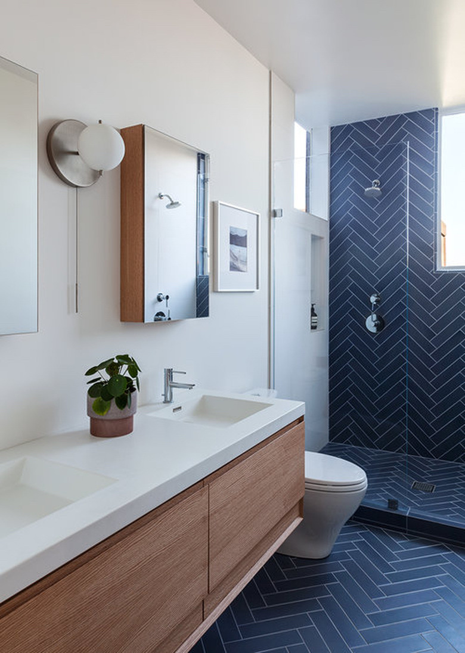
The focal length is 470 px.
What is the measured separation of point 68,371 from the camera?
1595 mm

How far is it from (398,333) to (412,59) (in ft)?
5.45

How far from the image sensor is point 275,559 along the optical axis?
2.45 m

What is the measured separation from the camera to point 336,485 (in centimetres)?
226

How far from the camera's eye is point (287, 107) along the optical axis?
3246mm

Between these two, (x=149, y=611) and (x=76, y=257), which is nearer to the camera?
(x=149, y=611)

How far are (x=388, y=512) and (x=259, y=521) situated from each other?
4.94ft

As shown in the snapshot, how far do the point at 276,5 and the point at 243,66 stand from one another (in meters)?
0.43

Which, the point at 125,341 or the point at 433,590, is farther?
the point at 433,590

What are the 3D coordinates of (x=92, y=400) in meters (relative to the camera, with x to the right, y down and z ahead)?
(-0.44, 0.23, 1.50)

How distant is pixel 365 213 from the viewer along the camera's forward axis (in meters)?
3.00

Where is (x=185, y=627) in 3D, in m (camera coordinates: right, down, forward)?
(-0.12, 0.79, 1.24)

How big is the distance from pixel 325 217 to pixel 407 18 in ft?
3.92

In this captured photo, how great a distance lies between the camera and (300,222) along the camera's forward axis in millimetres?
3189

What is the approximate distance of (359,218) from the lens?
307 cm

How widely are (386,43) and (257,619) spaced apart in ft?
9.88

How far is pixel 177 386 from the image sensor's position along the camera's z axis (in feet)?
6.46

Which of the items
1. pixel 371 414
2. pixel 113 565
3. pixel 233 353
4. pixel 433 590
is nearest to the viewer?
pixel 113 565

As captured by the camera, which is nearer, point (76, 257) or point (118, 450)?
point (118, 450)

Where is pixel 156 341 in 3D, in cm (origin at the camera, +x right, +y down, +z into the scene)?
(-32, 6, 202)

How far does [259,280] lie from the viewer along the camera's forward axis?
2.88 meters

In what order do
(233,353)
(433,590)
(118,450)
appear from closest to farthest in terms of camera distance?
(118,450) → (433,590) → (233,353)

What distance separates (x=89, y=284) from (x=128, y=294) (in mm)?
171
